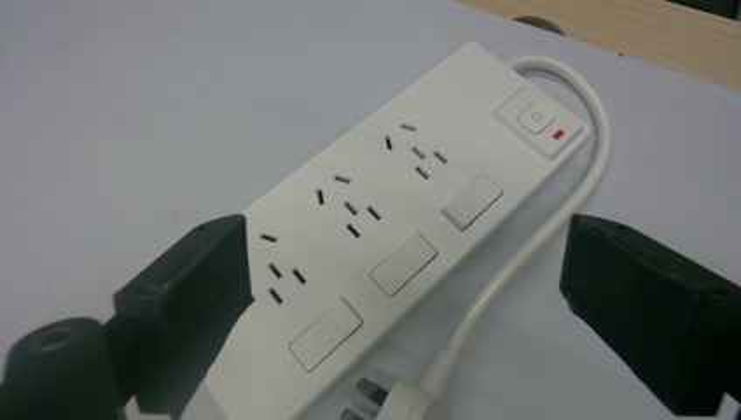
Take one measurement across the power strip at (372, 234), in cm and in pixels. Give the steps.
Real span: about 8.5 cm
Endpoints: (306, 163), (428, 293)
Span in the image = sqrt((428 - 306)^2 + (293 - 163)^2) = 178 px
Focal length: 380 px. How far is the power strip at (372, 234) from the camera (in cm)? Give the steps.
Distance = focal length * real span / span in the image = 380 * 8.5 / 178 = 18.1 cm
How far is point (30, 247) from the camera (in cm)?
20.0
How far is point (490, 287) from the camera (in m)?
0.163
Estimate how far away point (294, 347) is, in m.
0.153
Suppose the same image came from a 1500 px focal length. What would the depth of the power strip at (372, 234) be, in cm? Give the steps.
Distance = focal length * real span / span in the image = 1500 * 8.5 / 178 = 71.6 cm
